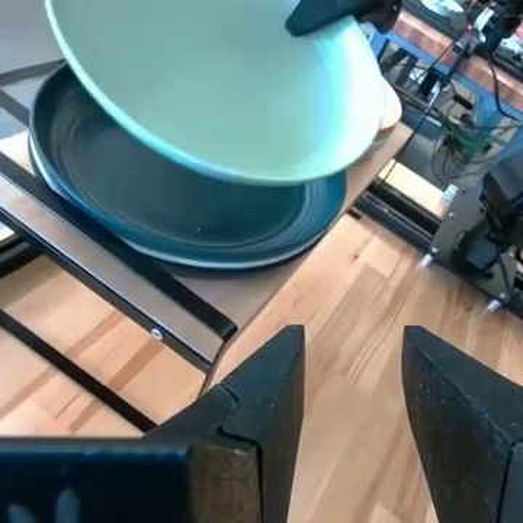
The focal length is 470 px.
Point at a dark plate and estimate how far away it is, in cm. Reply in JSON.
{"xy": [199, 220], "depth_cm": 28.7}
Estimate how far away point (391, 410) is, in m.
0.461
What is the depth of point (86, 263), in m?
0.261
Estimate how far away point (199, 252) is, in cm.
25.5
